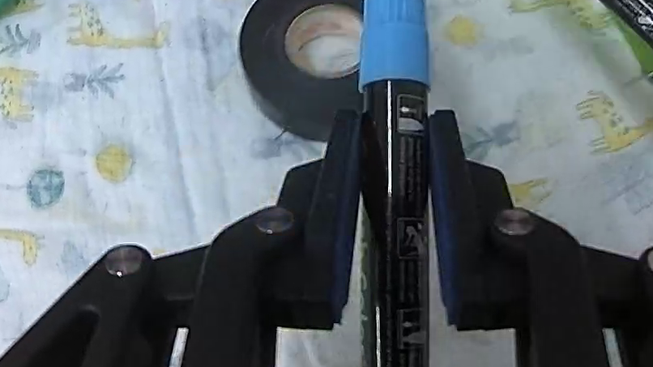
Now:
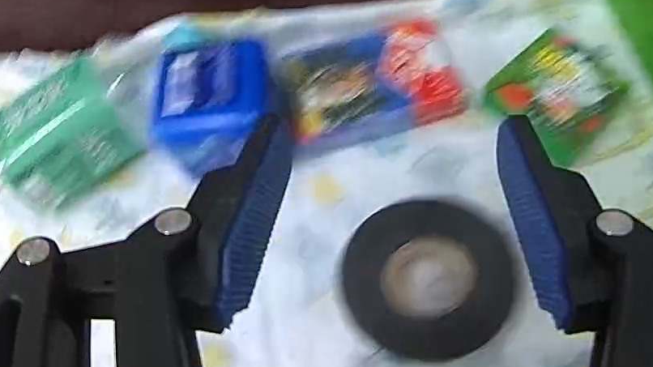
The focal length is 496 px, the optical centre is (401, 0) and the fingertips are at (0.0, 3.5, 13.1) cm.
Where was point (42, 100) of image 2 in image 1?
out of view
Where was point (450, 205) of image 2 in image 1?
out of view
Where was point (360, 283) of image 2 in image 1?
[260, 54]
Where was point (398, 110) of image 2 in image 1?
out of view
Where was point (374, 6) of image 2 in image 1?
out of view
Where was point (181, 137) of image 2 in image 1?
out of view
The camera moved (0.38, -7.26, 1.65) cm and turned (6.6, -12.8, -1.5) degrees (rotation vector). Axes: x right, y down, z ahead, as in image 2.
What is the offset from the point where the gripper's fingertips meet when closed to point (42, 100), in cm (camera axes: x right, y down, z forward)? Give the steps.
Same point in image 1: out of view, so can't triangulate
Depth ~ 19.8 cm
Right of the camera ~ -18.1 cm
Down from the camera ~ 5.0 cm
Offset = (right, down, depth) - fingertips = (-18.1, 5.0, 19.8) - (0.0, 3.5, 13.1) = (-18.1, 1.5, 6.7) cm
Between the fingers? no
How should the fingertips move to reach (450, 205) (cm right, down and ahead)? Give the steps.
Same point in image 1: out of view, so can't triangulate
Depth ~ 19.3 cm
Right of the camera ~ 2.0 cm
Down from the camera ~ 8.5 cm
Offset = (right, down, depth) - fingertips = (2.0, 8.5, 19.3) - (0.0, 3.5, 13.1) = (2.0, 5.0, 6.2) cm
Between the fingers? no
